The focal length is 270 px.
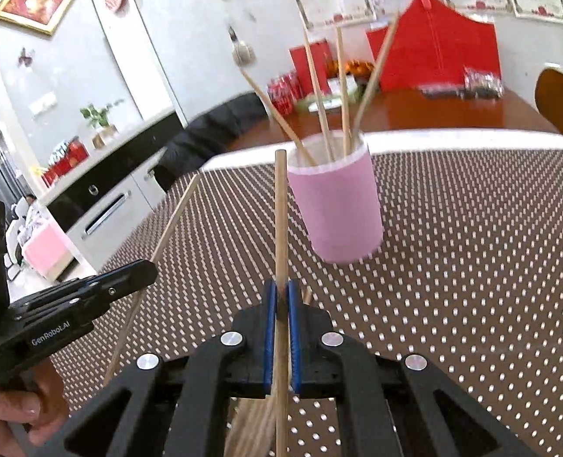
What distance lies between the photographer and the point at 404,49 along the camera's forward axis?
590 mm

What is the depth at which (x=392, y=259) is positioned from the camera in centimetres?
24.9

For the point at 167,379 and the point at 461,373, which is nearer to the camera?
the point at 167,379

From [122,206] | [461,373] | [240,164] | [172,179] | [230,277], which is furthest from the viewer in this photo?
[122,206]

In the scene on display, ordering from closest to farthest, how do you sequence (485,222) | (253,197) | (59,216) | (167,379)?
1. (167,379)
2. (485,222)
3. (253,197)
4. (59,216)

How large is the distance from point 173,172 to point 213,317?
52.5 centimetres

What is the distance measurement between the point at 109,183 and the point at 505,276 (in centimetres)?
132.3

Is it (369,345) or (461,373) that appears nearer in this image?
(461,373)

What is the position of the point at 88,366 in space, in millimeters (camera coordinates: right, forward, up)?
(-251, 249, -184)

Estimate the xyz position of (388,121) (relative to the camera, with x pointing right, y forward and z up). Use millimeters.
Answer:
(229, 513, 228)

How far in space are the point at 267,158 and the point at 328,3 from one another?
2.366 feet

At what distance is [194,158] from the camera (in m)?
0.726

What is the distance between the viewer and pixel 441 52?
0.542 m

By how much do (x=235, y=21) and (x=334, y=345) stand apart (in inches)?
48.57

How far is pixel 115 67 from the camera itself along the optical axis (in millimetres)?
1203

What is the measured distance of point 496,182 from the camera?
0.263 m

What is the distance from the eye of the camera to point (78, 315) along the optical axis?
0.108 meters

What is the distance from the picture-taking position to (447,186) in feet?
0.969

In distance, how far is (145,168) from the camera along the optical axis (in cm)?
119.5

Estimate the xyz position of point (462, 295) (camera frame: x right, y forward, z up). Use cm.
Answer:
(15.4, 18.7, -5.8)

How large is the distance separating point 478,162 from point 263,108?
775 millimetres

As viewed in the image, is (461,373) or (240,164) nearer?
(461,373)

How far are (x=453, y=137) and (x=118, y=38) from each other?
173.8 cm
